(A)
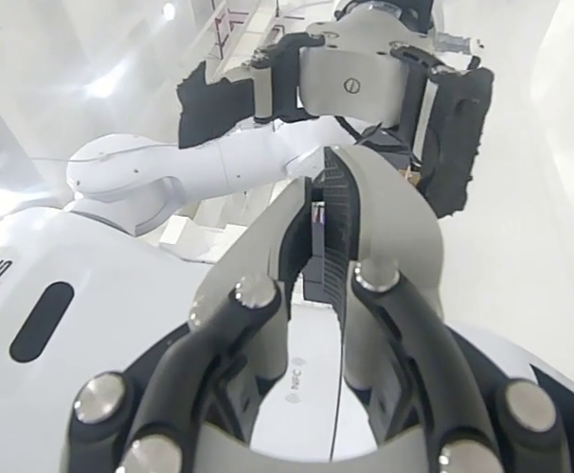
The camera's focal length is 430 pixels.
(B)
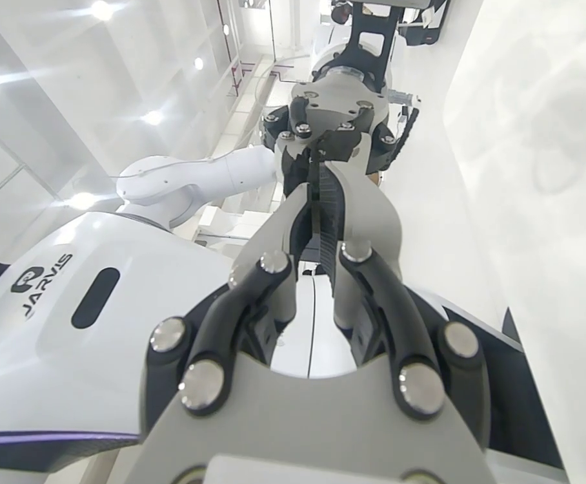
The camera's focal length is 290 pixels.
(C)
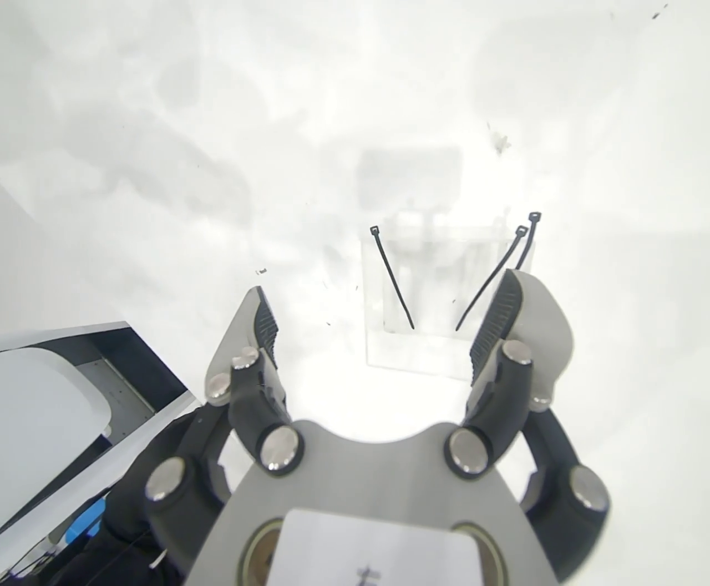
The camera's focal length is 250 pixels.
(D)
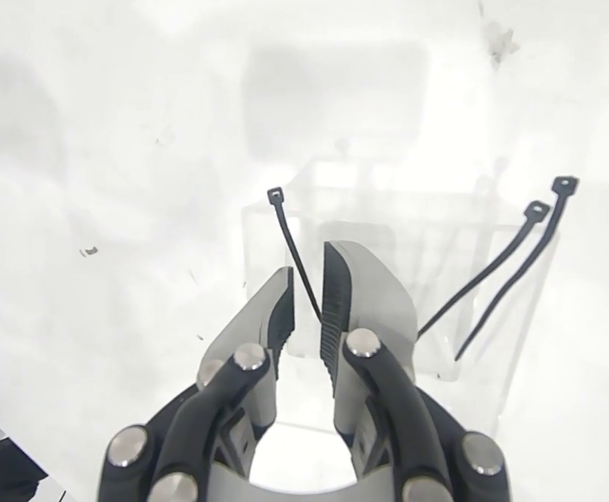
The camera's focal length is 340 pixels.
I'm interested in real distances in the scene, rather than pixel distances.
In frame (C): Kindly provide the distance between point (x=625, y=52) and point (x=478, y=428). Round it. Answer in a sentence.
The actual distance between point (x=625, y=52) and point (x=478, y=428) is close to 0.2 m.
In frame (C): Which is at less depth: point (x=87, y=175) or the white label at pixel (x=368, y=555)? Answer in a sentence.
Comparing point (x=87, y=175) and the white label at pixel (x=368, y=555), the smaller distance from the camera belongs to the white label at pixel (x=368, y=555).
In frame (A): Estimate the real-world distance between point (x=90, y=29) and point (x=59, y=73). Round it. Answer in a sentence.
The vector from point (x=90, y=29) to point (x=59, y=73) has a length of 0.7 m.
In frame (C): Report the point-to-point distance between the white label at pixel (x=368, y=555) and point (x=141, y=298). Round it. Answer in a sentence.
The segment joining the white label at pixel (x=368, y=555) and point (x=141, y=298) has a length of 0.3 m.
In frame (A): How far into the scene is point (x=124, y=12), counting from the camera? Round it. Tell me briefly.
Point (x=124, y=12) sits 5.1 m from the camera.
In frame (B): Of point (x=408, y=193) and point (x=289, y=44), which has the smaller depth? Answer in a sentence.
Looking at point (x=408, y=193) and point (x=289, y=44), the camera sits closer to point (x=408, y=193).
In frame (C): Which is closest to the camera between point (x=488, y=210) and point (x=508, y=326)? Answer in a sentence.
Of point (x=488, y=210) and point (x=508, y=326), the camera is closer to point (x=508, y=326).
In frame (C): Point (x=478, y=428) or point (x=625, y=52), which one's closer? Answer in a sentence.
Of point (x=625, y=52) and point (x=478, y=428), nearest the camera position is point (x=478, y=428).
